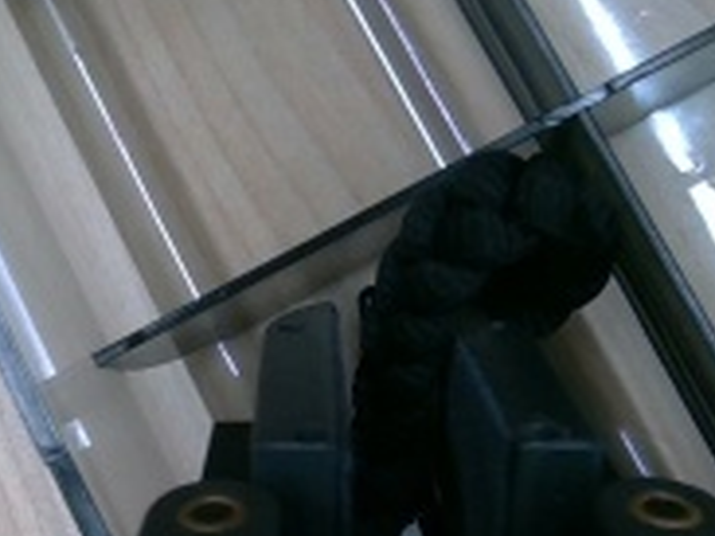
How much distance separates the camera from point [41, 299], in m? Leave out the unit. 0.121
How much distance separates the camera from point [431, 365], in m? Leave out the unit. 0.091
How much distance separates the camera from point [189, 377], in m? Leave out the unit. 0.120
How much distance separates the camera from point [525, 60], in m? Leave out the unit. 0.123
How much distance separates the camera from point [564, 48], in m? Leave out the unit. 0.126
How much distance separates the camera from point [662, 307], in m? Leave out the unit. 0.119
